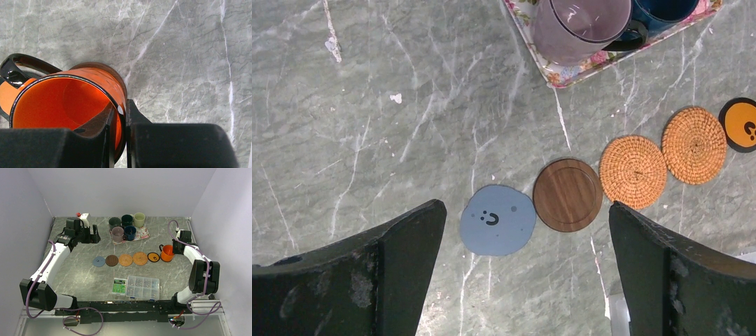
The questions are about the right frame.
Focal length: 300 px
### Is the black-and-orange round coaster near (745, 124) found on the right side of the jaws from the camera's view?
yes

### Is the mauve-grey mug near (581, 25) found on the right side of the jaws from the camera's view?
yes

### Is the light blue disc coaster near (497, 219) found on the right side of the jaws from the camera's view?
no

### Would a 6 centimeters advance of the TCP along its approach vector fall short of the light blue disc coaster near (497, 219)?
yes

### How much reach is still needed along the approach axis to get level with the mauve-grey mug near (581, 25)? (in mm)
Close to 275 millimeters.

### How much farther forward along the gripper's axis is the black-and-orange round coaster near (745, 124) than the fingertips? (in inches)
Around 10.2 inches to go.

